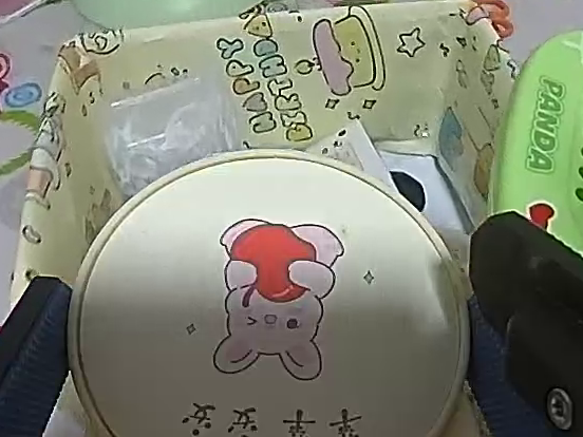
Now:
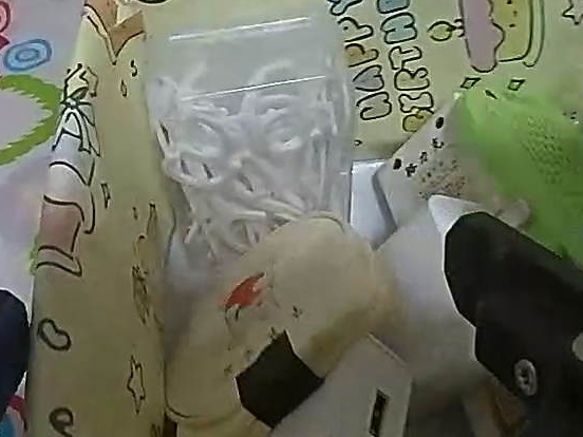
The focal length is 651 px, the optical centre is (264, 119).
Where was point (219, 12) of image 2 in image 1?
[146, 59]
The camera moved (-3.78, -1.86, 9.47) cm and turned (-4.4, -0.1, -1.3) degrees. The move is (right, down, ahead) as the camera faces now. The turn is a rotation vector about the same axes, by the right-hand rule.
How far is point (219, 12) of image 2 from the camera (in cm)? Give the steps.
In image 1: (146, 59)
Lens distortion: small
Corrected for the turn = (146, 59) rotated by (4.4, 0.1, 1.3) degrees = (148, 5)
Disparity in x = 148 - 219 = -71 px
Pixels from centre = 148 - 264 = -116 px
Depth = (focal length * move right - pixels from centre * move ahead) / disparity = (651 * (-3.78) - (-116) * 9.47) / (-71) = (-2460.78 - (-1098.52)) / (-71) = -1362.26 / (-71) = 19.2 cm
